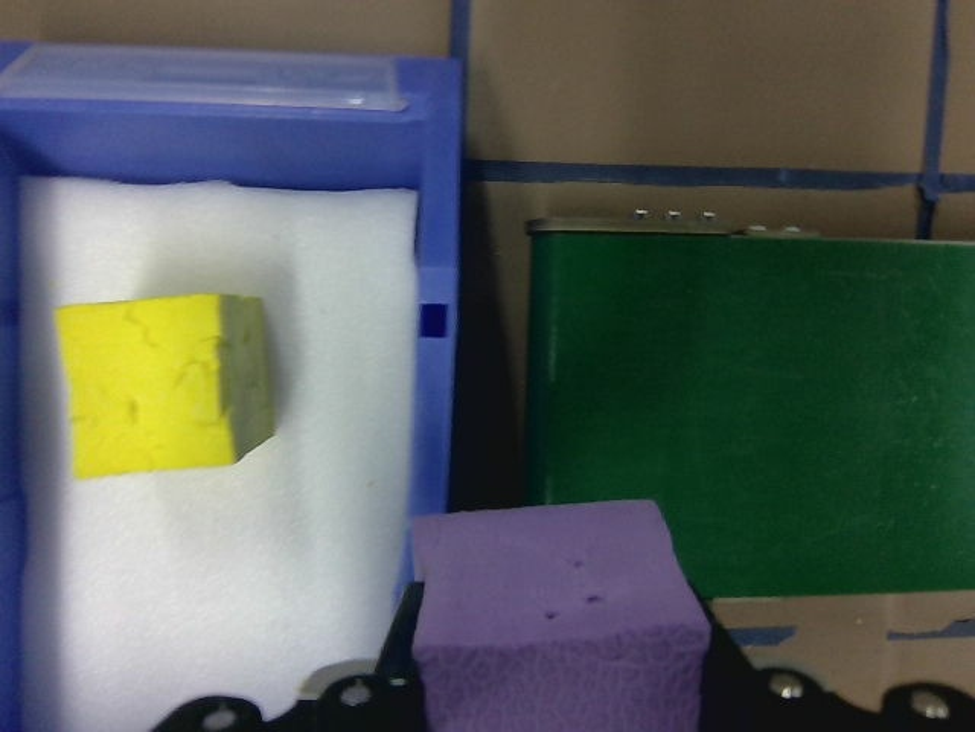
### Counting pixel rows from the top of the image, which of the spongy yellow foam block at (168,372) or the purple block at (564,624) has the higher row index?
(A) the purple block
(B) the spongy yellow foam block
A

### If one person said the spongy yellow foam block at (168,372) is left of the purple block at (564,624) and another said the purple block at (564,624) is left of the spongy yellow foam block at (168,372), which claim would be right, the second claim or the first claim?
(A) the second claim
(B) the first claim
B

### If a sheet slid horizontally across the camera's lens and covered the purple block at (564,624) before the spongy yellow foam block at (168,372), which side did it come in from, right or left?
(A) right
(B) left
A

### Suppose a depth sensor read the purple block at (564,624) as exactly as far away as the spongy yellow foam block at (168,372), and the reading for the spongy yellow foam block at (168,372) was accurate. Was the reading for the purple block at (564,624) too high or too low?
(A) too low
(B) too high
B

### In a re-render with exponential distance fog, which would show stronger contrast, the purple block at (564,624) or the spongy yellow foam block at (168,372)?
(A) the purple block
(B) the spongy yellow foam block
A

